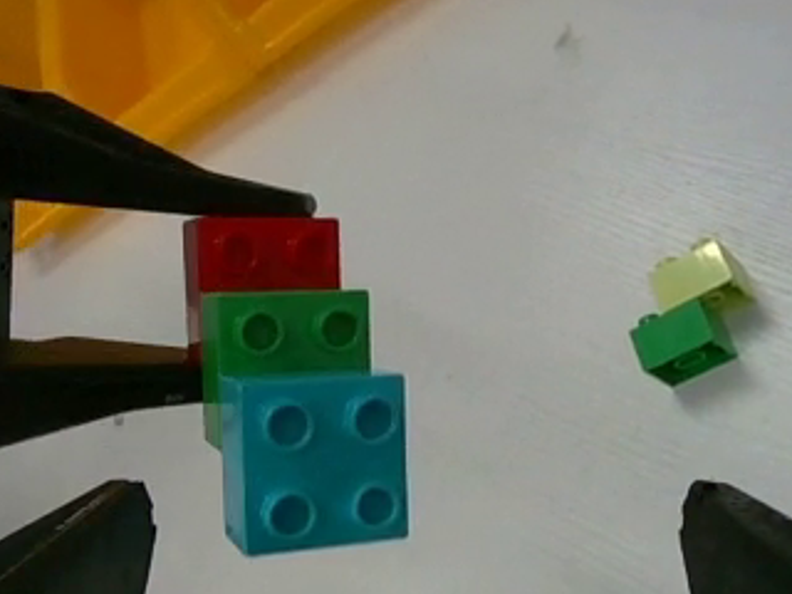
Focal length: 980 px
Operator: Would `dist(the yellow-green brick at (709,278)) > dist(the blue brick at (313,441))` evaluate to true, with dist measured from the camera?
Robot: yes
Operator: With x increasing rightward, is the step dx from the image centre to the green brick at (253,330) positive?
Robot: no
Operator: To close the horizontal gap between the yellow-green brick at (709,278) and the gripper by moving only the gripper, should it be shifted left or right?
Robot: right
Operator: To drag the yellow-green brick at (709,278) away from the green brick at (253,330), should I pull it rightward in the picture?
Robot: yes
